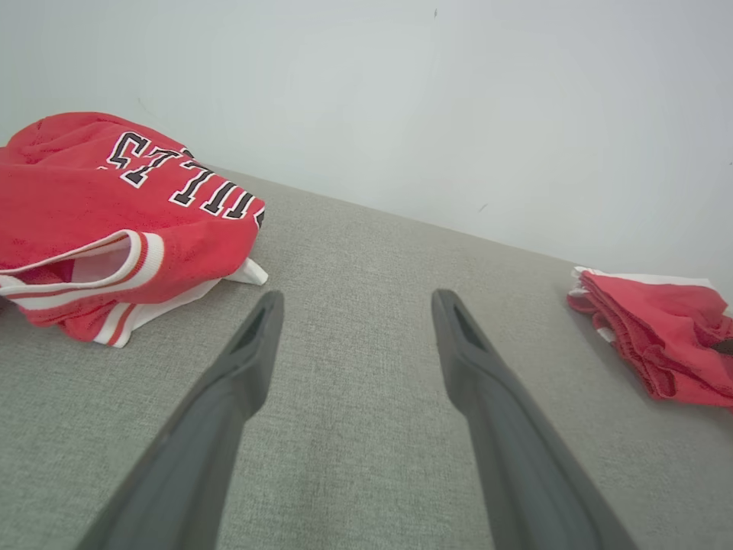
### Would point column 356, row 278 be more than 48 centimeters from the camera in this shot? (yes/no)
no

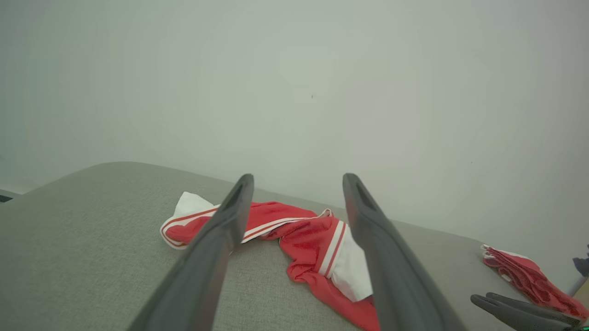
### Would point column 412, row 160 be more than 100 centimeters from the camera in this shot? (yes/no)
no

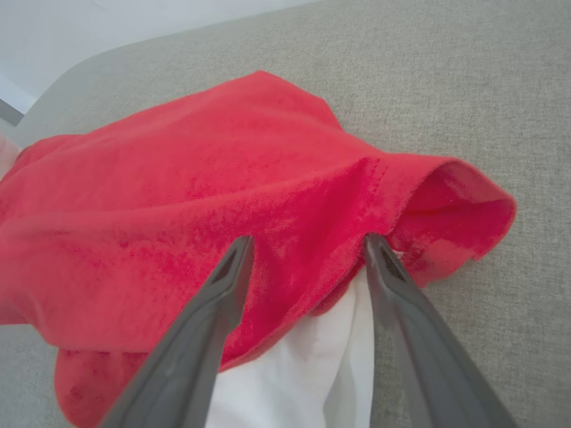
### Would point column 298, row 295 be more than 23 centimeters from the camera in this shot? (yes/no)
no

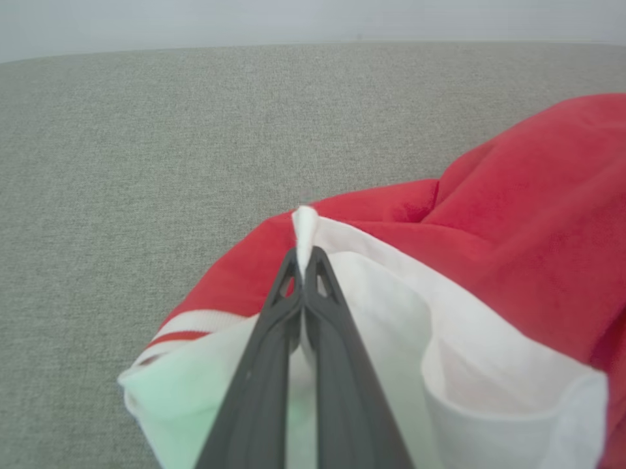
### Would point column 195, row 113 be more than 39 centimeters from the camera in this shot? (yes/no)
no

